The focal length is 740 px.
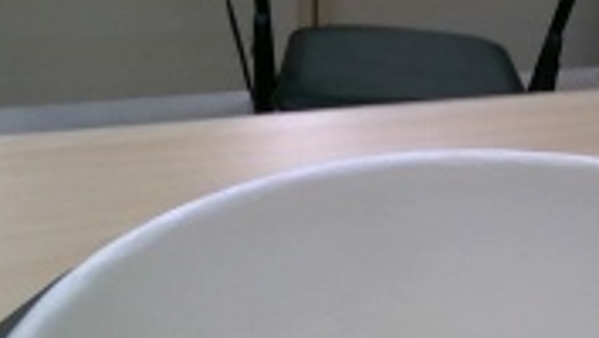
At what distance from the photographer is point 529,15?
1620mm

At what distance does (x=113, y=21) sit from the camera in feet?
4.721

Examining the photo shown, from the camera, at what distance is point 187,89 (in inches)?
60.06

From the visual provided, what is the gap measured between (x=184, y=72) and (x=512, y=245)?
1454 millimetres

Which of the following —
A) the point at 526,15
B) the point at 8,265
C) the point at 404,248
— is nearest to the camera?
the point at 404,248

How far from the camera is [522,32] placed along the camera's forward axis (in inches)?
64.28

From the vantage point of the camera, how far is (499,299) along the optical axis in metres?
0.089

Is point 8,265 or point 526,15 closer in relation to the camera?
point 8,265

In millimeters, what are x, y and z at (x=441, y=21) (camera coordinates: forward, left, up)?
(1582, -308, 316)

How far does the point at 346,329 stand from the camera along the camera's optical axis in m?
0.089

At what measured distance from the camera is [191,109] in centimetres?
152.0

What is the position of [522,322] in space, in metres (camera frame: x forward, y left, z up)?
(0.089, -0.028, -0.020)

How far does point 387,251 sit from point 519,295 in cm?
1.8

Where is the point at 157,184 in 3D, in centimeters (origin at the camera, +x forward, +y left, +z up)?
(33.7, 6.0, -0.7)

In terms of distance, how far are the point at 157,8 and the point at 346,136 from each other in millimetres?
1127

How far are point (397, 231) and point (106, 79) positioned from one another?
145.1cm

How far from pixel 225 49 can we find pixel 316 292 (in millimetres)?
1440

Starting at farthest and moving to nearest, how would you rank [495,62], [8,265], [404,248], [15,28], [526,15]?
[526,15]
[15,28]
[495,62]
[8,265]
[404,248]

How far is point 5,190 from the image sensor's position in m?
0.332

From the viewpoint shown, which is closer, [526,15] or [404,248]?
[404,248]

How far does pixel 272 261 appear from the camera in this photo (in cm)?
8.7

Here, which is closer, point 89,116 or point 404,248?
point 404,248
